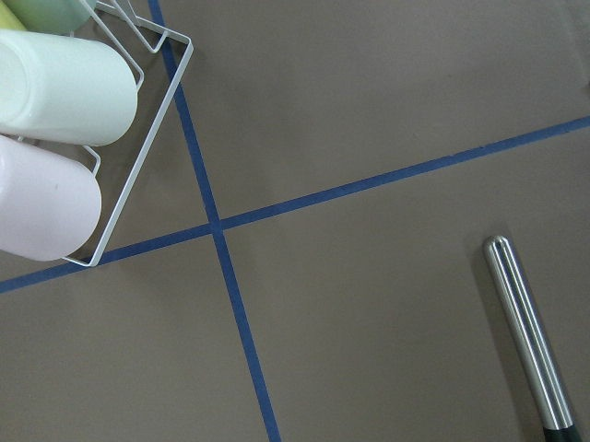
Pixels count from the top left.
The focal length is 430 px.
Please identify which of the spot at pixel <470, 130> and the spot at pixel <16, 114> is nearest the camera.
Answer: Looking at the spot at pixel <470, 130> and the spot at pixel <16, 114>, the camera sits closer to the spot at pixel <16, 114>.
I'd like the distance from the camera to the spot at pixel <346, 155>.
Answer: Relative to the camera, the spot at pixel <346, 155> sits at a depth of 40.8 cm.
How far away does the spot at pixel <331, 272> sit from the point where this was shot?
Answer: The estimated depth of the spot at pixel <331, 272> from the camera is 39.5 cm.
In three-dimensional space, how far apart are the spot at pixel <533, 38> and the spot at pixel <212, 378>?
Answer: The 3D distance between the spot at pixel <533, 38> and the spot at pixel <212, 378> comes to 45.6 cm.
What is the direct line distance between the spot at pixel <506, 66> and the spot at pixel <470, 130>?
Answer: A straight line from the spot at pixel <506, 66> to the spot at pixel <470, 130> would be 7.8 cm long.
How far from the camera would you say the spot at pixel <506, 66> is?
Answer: The spot at pixel <506, 66> is at a depth of 42.8 cm.
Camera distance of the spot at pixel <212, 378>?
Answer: Judging by eye, the spot at pixel <212, 378> is 37.8 cm from the camera.
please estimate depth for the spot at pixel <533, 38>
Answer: The camera is separated from the spot at pixel <533, 38> by 43.3 cm.
